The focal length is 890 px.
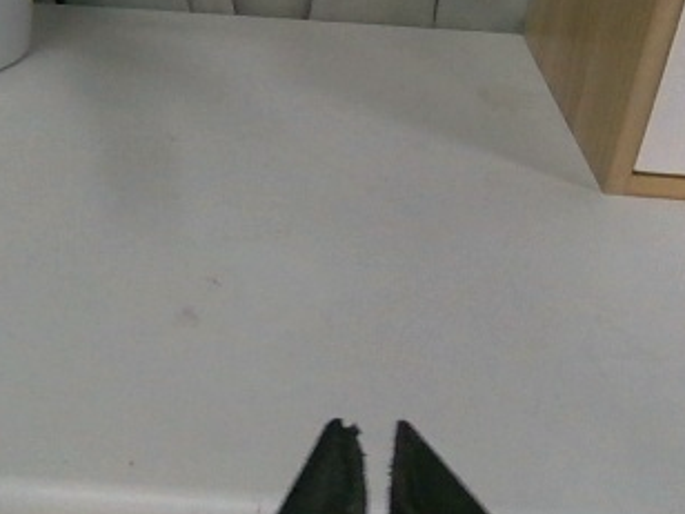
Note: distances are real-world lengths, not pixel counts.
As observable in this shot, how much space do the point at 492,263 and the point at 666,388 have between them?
0.097m

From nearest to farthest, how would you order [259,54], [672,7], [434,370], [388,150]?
[434,370], [672,7], [388,150], [259,54]

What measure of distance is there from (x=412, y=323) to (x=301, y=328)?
0.047 m

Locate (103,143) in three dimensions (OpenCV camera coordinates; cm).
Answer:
(-13.1, -6.2, 48.1)

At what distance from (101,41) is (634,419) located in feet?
1.438

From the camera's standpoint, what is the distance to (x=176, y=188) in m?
0.449

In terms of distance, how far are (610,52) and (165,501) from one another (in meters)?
0.341

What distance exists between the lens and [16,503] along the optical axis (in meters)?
0.271

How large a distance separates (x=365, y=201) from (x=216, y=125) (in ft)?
0.370

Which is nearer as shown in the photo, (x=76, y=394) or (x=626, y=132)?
(x=76, y=394)

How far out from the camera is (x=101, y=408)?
0.307 metres

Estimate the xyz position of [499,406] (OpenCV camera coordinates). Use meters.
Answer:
(0.057, 0.055, 0.333)

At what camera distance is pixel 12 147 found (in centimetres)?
46.8

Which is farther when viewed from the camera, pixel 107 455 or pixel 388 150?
pixel 388 150

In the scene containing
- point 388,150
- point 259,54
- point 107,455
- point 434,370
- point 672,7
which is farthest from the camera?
point 259,54

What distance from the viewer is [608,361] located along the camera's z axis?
36.2 centimetres

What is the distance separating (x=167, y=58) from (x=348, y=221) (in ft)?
0.737

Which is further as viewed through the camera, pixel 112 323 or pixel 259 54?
pixel 259 54

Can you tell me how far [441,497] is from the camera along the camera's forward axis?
84 mm

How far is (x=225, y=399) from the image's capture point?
1.046ft

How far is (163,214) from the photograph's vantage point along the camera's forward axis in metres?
0.424

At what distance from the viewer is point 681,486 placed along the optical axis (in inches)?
12.02

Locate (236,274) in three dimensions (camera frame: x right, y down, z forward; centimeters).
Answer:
(-4.7, 0.8, 38.8)
